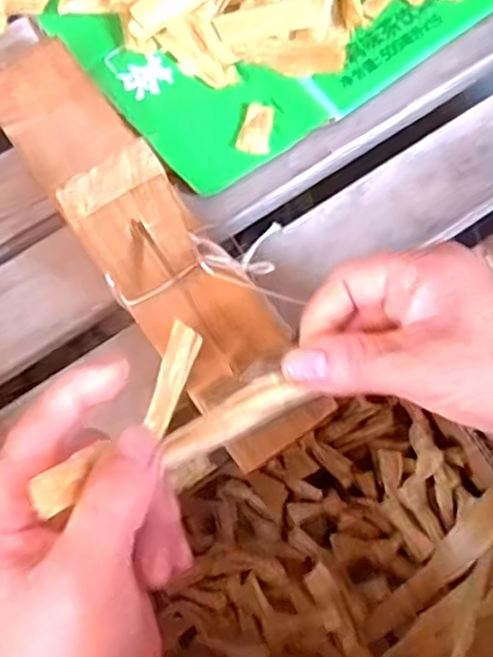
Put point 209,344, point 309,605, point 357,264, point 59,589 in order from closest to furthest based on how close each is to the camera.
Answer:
point 59,589 < point 357,264 < point 209,344 < point 309,605

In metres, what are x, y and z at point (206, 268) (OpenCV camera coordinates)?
(-0.021, -0.032, 0.366)

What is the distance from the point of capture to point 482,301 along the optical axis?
258mm

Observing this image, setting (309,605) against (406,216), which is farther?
(309,605)

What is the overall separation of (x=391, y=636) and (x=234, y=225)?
1.022ft

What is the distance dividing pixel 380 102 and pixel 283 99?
60 millimetres

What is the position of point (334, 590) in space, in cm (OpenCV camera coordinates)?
(6.0, 17.8, 46.9)

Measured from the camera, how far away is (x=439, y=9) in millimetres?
435

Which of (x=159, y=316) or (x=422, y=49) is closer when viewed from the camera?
(x=159, y=316)

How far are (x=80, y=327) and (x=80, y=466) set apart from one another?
156mm

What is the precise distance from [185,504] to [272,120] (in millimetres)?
282

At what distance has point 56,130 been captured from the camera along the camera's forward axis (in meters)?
0.40

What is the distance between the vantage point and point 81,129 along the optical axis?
15.60 inches

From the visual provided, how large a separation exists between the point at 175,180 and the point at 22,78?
0.11 metres

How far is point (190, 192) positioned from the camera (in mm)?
403

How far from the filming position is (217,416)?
10.73 inches

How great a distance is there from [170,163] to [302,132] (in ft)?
0.27

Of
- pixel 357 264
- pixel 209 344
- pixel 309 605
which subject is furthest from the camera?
pixel 309 605

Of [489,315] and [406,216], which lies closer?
[489,315]

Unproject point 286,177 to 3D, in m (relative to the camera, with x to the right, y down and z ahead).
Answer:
(0.024, -0.090, 0.409)

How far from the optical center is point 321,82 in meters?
0.42

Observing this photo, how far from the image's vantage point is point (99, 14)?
438 millimetres

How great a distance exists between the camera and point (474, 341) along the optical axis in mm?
252
